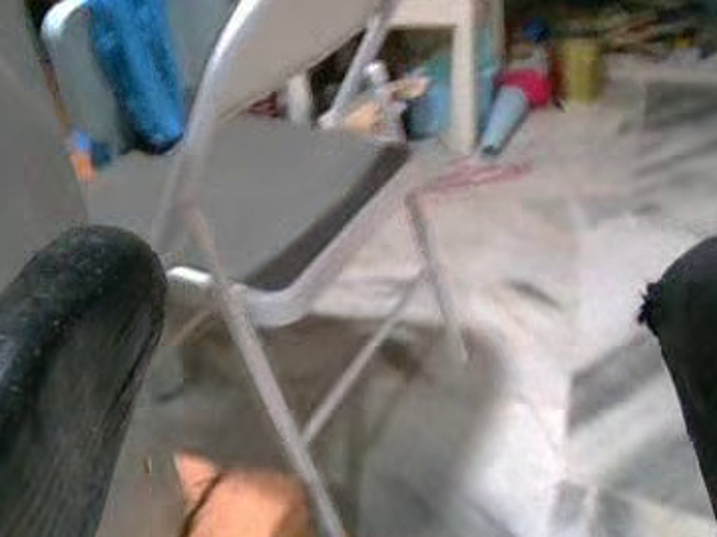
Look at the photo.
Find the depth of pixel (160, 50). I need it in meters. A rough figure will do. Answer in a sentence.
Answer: From where the picture was taken, pixel (160, 50) is about 1.08 m away.
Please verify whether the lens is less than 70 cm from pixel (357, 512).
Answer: Nope
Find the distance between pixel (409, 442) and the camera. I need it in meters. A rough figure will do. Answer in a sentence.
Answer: Pixel (409, 442) lies at roughly 1.19 m from the camera.
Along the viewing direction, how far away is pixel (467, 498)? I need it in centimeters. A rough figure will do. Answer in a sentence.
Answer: The depth of pixel (467, 498) is 109 cm.
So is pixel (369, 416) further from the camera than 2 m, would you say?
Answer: Nope
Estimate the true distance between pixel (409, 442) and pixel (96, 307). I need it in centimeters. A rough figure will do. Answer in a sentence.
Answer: The distance separating pixel (409, 442) and pixel (96, 307) is roughly 114 cm.
